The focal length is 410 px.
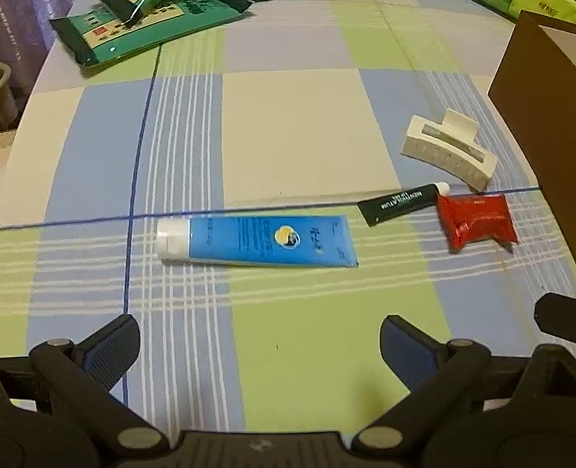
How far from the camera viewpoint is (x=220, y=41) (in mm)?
431

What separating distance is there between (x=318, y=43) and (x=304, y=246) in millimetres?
276

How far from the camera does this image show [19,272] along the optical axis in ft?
0.863

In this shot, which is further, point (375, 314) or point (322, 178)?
point (322, 178)

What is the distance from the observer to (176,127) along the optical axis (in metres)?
0.352

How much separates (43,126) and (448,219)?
1.237 ft

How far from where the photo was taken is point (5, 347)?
231 millimetres

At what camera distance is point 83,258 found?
10.88 inches

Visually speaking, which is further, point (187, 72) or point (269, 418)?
point (187, 72)

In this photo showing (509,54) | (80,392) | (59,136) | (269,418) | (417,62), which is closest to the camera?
(80,392)

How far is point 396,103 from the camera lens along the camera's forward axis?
0.395 metres

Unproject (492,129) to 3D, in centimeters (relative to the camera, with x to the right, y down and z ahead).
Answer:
(21.9, -10.8, 39.1)

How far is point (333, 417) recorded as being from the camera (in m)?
0.234

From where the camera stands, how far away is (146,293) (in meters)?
0.268

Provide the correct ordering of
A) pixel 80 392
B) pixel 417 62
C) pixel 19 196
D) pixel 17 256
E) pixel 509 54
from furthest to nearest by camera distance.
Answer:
pixel 417 62
pixel 509 54
pixel 19 196
pixel 17 256
pixel 80 392

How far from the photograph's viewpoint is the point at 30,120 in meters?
0.344

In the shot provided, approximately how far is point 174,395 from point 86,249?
128mm

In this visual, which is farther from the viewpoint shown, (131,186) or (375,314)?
(131,186)

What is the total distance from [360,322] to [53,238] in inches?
9.31

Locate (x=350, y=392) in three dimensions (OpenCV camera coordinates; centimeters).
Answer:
(4.0, 9.9, 24.3)

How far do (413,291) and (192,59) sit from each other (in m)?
0.324

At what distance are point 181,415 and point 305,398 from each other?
7.6 cm

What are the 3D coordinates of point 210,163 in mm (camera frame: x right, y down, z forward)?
(-64, -59, 333)
